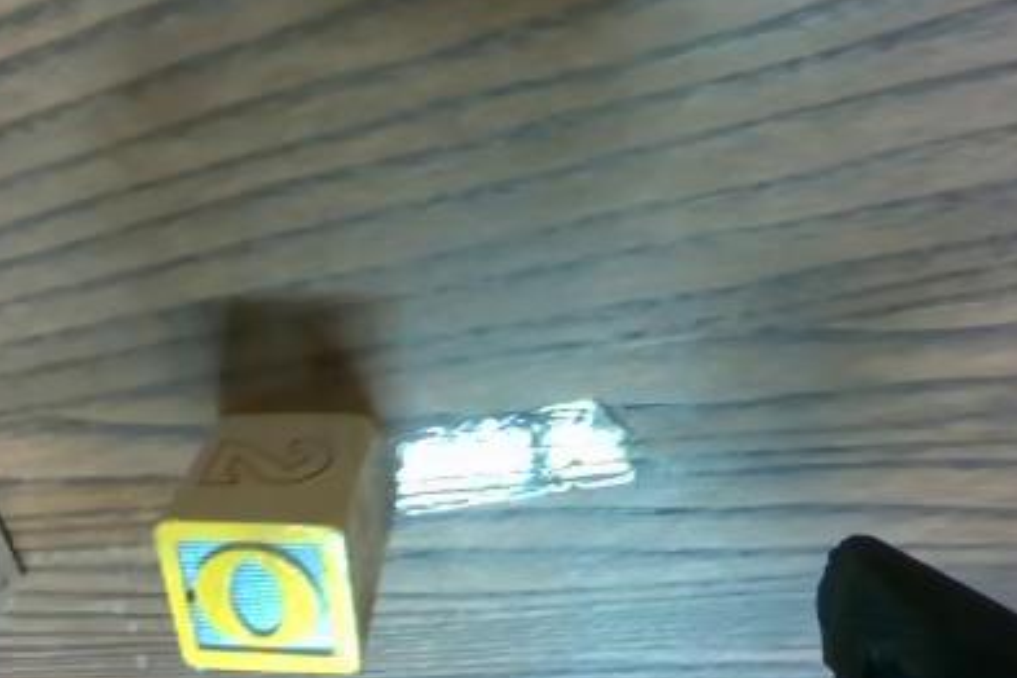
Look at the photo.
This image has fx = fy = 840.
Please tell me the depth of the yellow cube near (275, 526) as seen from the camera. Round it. 13 centimetres
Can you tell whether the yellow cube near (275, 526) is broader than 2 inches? No
